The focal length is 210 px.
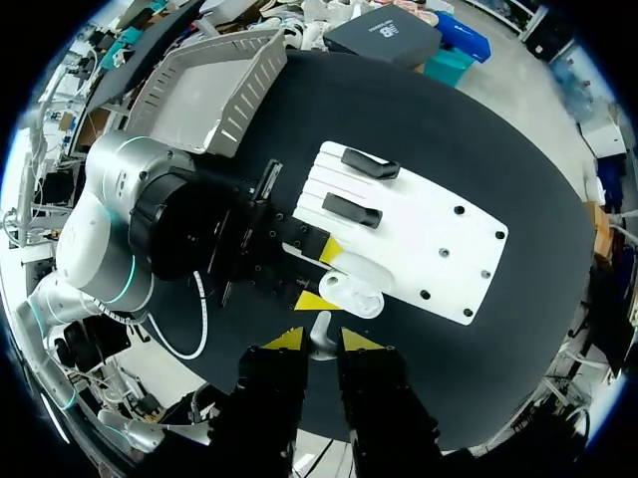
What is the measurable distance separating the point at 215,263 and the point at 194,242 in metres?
0.040

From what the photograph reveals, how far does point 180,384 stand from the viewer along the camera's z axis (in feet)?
4.588

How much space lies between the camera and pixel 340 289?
147 mm

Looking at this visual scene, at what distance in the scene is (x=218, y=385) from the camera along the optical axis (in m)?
0.345

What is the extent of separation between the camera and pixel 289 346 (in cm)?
8.6

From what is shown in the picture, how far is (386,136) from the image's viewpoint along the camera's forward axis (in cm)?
24.9

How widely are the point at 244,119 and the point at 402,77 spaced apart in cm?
25.8

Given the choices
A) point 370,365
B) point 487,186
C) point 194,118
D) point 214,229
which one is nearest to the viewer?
point 370,365

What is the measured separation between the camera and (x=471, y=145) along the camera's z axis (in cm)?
22.7

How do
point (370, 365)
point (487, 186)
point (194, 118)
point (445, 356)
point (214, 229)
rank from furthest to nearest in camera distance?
point (194, 118) → point (445, 356) → point (487, 186) → point (214, 229) → point (370, 365)

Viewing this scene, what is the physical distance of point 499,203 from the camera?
227 millimetres

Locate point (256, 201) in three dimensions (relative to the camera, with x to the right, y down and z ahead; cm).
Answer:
(-5.0, -3.7, 15.0)

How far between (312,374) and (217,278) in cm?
24.2

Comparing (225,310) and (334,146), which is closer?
(334,146)

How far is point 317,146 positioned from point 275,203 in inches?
3.89

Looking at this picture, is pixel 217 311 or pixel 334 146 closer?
pixel 334 146

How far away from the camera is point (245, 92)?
0.221 meters

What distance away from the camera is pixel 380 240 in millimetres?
255

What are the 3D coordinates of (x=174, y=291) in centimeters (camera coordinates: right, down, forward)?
(-29.3, 8.1, 33.5)

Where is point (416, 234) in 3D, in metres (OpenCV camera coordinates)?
(0.117, -0.020, 0.247)

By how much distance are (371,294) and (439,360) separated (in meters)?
0.243

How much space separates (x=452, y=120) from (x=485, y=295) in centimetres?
26.8
